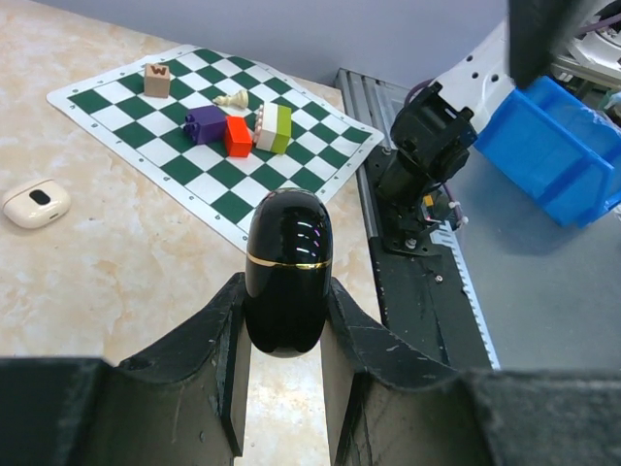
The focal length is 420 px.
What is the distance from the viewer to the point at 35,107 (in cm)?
45.7

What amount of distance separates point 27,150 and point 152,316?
23.1 centimetres

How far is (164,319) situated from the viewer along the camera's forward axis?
35.9 centimetres

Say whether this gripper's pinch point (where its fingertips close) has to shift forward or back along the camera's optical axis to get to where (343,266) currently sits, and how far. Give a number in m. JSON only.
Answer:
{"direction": "forward", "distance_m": 0.325}

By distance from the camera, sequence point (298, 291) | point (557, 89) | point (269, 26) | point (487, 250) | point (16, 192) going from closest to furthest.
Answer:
point (298, 291)
point (16, 192)
point (487, 250)
point (269, 26)
point (557, 89)

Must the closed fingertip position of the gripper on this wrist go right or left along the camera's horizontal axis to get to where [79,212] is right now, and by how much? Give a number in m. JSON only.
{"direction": "left", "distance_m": 0.216}

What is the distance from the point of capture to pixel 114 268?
37.2cm

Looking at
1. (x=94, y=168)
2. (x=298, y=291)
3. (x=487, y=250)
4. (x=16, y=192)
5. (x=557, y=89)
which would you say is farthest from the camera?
(x=557, y=89)

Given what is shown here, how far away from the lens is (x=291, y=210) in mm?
106

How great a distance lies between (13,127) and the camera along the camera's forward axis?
42.8 cm

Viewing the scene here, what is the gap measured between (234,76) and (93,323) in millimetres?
441

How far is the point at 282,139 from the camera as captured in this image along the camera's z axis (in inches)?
21.22

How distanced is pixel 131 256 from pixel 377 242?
28.2 cm

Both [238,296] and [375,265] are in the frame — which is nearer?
[238,296]

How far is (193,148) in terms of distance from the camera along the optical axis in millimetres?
505

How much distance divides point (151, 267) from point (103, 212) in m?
0.079

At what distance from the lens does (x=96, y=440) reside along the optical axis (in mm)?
35

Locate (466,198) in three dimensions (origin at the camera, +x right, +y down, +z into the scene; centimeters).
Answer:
(23.2, -5.2, 64.3)

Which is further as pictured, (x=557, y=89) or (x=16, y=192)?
(x=557, y=89)

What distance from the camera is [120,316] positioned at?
0.347 metres

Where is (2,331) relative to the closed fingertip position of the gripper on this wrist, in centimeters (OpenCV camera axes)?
(-22.8, 5.7, 15.7)

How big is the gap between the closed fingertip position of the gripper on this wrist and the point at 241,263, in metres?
0.284

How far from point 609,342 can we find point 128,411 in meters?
0.654

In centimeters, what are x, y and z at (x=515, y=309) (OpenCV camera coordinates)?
(25.0, 9.3, 52.6)

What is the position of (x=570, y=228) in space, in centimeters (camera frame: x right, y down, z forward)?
(41.3, -0.7, 69.1)

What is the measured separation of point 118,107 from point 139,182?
127 mm

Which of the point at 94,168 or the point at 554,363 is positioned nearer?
the point at 94,168
